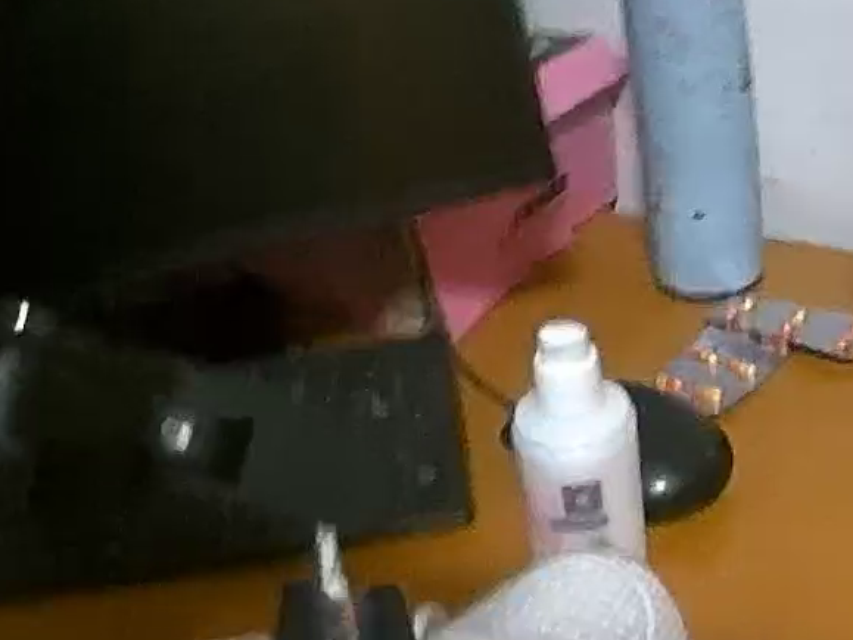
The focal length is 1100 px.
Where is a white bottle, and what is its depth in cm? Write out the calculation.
Pixel: (576, 426)
Edges: (515, 448), (635, 436)
Size in the image = sqrt((635 - 515)^2 + (448 - 436)^2) = 121 px
Real size ≈ 4.3 cm
Distance = focal length * real size / size in the image = 1100 * 4.3 / 121 = 39.1 cm
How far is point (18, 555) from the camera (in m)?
0.481
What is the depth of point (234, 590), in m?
0.458
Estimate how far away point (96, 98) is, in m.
0.454
